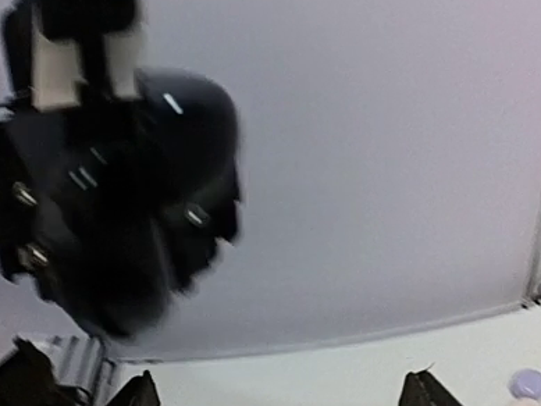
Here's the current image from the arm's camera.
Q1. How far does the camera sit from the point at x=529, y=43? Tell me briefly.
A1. 58.3 centimetres, roughly.

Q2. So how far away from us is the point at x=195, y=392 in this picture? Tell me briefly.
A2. Somewhere near 58.7 centimetres.

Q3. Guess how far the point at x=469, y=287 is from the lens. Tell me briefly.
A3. Roughly 73.3 centimetres.

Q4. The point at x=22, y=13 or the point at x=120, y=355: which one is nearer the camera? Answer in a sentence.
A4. Pretty sure it's the point at x=22, y=13.

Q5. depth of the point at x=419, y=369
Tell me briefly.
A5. Somewhere near 59.6 centimetres.

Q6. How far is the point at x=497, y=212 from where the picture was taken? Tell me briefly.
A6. About 68.4 centimetres.

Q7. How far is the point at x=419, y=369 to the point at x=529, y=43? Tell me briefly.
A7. Roughly 48.1 centimetres.

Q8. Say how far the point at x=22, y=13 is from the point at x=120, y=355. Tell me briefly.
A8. 59.4 centimetres

